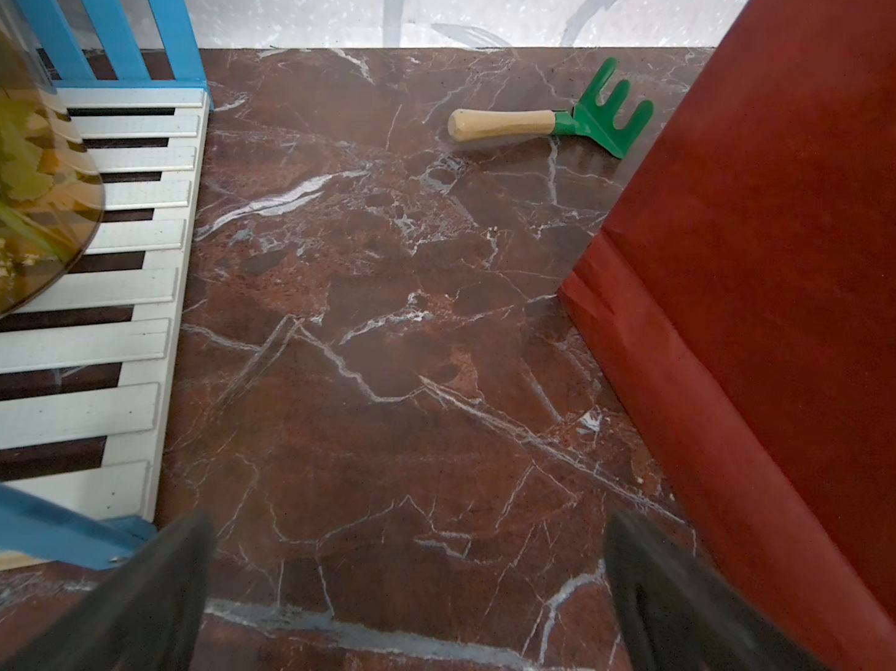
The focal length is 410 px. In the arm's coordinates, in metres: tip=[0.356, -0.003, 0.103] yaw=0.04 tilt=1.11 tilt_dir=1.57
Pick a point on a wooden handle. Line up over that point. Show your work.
Wooden handle: pixel (469, 124)
Going straight down, the gripper lands at: (386, 574)
Gap right in the image ~ 0.053 m
Gap up in the image ~ 0.265 m
Image right, in the arm's axes = (cos(yaw), sin(yaw)) = (cos(0.04), sin(0.04)) = (0.999, 0.040)
Image up, in the arm's axes = (-sin(yaw), cos(yaw)) = (-0.040, 0.999)
Move = gap right * image right + gap up * image up = 0.053 * (0.999, 0.040) + 0.265 * (-0.040, 0.999) = (0.042, 0.267) m
Target = tip + move = (0.356, -0.003) + (0.042, 0.267) = (0.398, 0.264) m
Length of the move = sqrt(0.042**2 + 0.267**2) = 0.270 m
Lined up already (within 0.02 m)? 0.270 >= 0.02, so no
